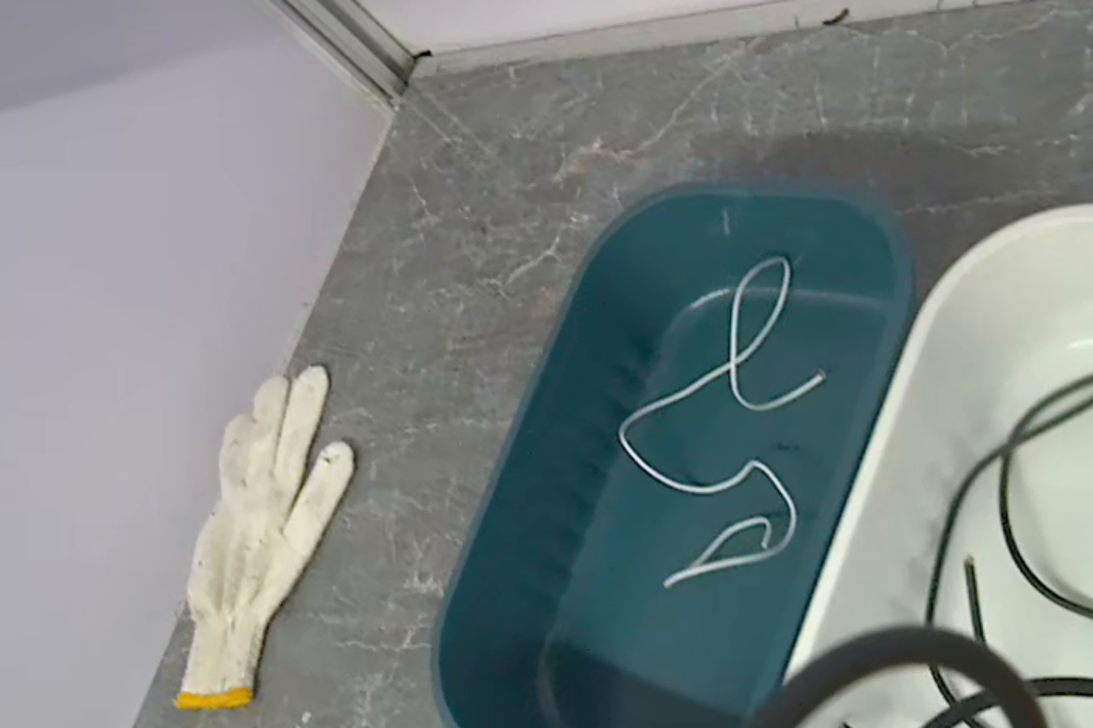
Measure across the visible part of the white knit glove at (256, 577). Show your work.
Physical size: about 21.0 cm
Edges: (224, 707), (309, 368)
Apparent size = sqrt((309 - 224)^2 + (707 - 368)^2) = 349 px
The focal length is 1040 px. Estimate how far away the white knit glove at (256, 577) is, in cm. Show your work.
Depth = focal length * physical size / apparent size = 1040 * 21.0 / 349 = 62.6 cm
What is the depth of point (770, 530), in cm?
44.0
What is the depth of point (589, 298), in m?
0.479
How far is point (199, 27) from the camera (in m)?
0.713
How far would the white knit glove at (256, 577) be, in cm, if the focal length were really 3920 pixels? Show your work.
Depth = focal length * physical size / apparent size = 3920 * 21.0 / 349 = 235.9 cm
